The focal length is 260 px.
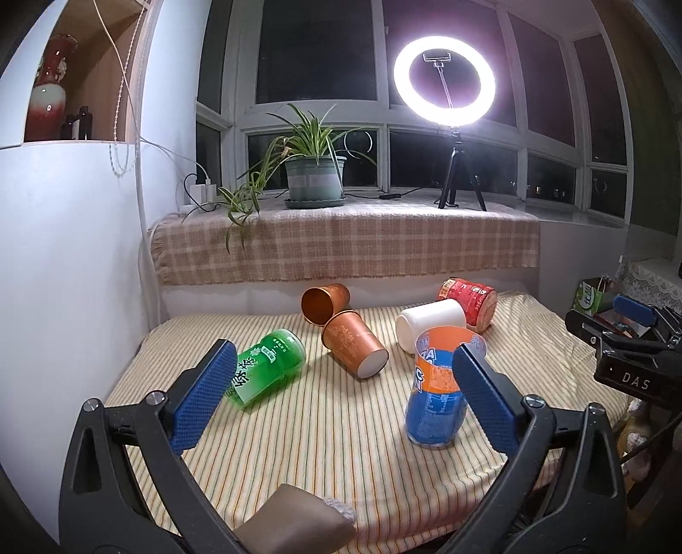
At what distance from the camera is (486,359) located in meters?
0.35

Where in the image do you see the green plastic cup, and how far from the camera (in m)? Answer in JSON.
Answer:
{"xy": [269, 367], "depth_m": 0.297}

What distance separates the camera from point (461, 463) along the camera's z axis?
0.19 meters

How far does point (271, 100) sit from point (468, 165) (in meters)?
0.96

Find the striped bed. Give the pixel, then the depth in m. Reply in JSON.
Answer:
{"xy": [324, 426], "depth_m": 0.260}

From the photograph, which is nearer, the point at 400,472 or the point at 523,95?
the point at 400,472

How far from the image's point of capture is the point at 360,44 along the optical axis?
94.7 centimetres

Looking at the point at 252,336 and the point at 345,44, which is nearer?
the point at 252,336

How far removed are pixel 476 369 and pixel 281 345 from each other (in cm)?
27.7

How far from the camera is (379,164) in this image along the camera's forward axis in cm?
117.6

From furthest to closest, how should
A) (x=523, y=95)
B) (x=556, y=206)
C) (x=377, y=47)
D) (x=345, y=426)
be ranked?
1. (x=556, y=206)
2. (x=523, y=95)
3. (x=377, y=47)
4. (x=345, y=426)

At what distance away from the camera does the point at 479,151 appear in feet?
3.95

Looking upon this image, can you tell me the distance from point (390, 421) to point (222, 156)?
3.881ft

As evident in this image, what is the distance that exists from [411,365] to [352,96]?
46.57 inches

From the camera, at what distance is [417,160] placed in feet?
3.90

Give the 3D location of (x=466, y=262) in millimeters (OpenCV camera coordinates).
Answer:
(278, -18, 540)

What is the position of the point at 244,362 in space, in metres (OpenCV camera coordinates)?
(-0.116, 0.111, 0.286)

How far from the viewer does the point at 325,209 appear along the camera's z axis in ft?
1.71

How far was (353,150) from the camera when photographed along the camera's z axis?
1162 mm
